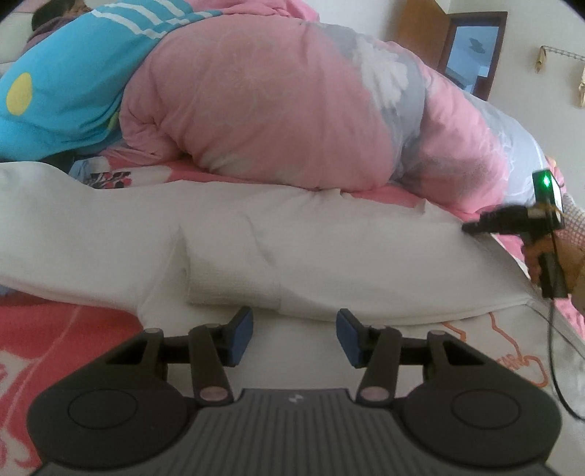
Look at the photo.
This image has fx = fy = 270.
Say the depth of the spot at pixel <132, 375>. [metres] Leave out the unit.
0.059
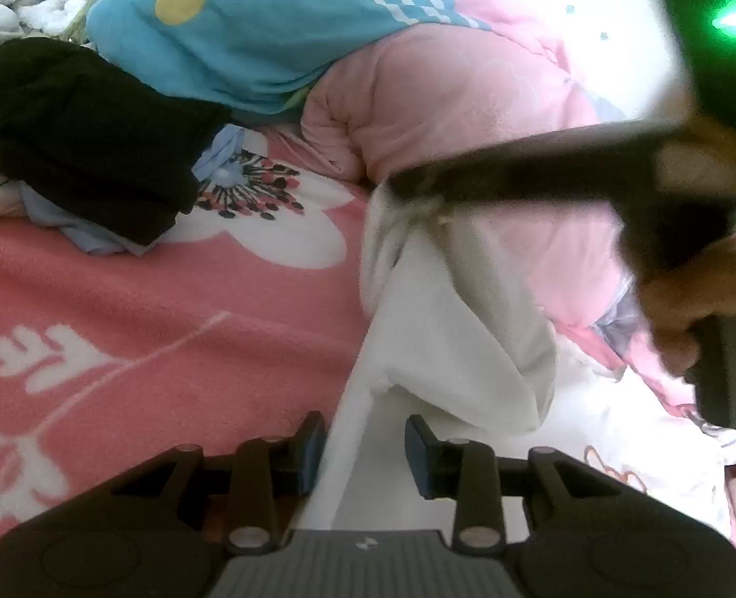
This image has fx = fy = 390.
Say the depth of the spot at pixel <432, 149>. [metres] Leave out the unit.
0.303
